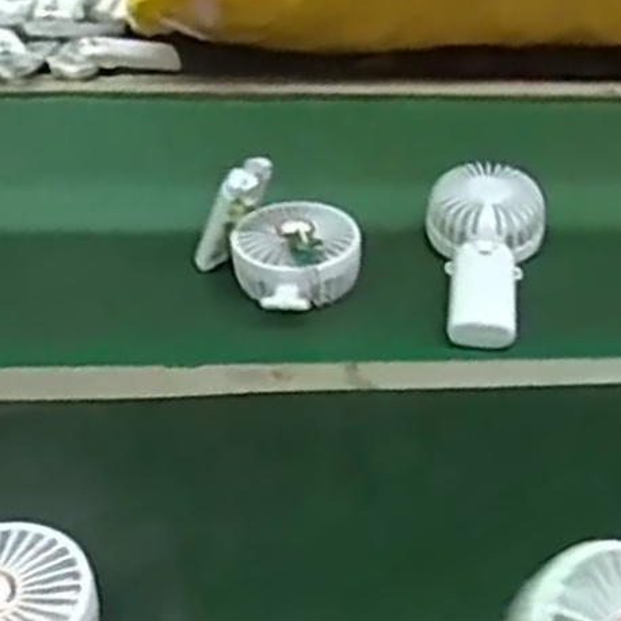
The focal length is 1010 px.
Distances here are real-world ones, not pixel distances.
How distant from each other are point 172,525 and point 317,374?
0.476ft

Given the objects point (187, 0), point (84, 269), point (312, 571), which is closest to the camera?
point (312, 571)

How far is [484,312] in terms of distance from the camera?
2.168ft

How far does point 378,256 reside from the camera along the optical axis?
0.752 metres

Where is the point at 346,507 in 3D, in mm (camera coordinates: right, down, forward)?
(20, 107, 547)

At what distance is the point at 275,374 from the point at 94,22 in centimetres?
56.2

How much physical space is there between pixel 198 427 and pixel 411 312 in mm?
180

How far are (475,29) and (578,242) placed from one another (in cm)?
29.8

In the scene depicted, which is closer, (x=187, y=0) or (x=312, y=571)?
(x=312, y=571)

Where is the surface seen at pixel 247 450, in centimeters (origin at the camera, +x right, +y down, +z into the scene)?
(-3.4, 7.9, 57.2)

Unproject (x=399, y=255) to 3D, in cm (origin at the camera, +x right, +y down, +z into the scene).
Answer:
(6.6, -4.1, 74.5)

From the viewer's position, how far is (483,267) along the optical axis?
27.35 inches

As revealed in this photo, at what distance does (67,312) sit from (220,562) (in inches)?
11.64

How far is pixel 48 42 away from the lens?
39.75 inches

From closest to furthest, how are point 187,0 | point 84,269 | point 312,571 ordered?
point 312,571
point 84,269
point 187,0

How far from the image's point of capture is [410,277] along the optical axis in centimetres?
71.7

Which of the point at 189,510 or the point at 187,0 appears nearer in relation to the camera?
the point at 189,510

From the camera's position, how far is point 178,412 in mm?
596

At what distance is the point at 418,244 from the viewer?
2.469ft

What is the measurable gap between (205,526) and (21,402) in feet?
0.508

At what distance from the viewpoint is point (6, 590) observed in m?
0.468

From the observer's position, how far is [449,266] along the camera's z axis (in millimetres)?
707
